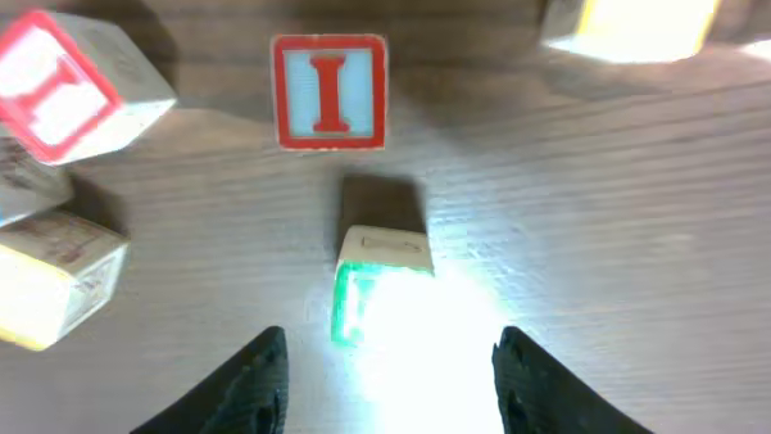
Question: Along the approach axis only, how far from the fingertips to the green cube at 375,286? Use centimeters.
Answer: 3.1

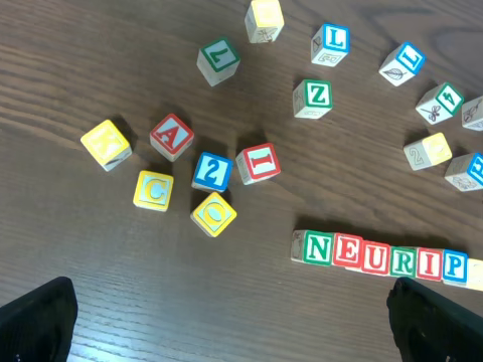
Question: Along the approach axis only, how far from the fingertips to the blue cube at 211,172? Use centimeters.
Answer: 19.7

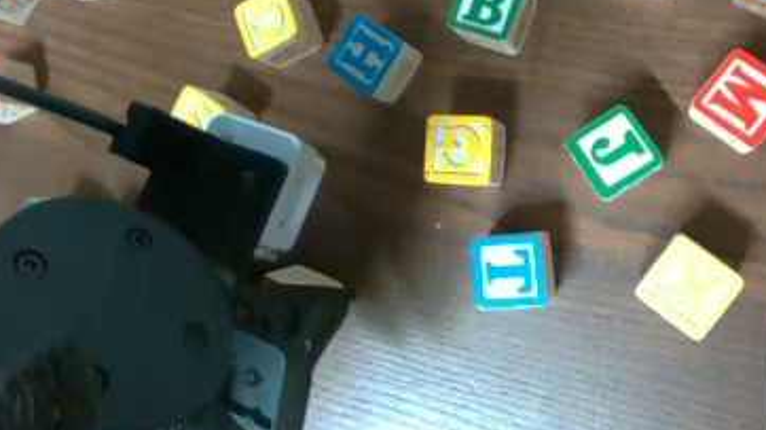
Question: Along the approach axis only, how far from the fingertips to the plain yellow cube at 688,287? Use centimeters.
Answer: 14.5

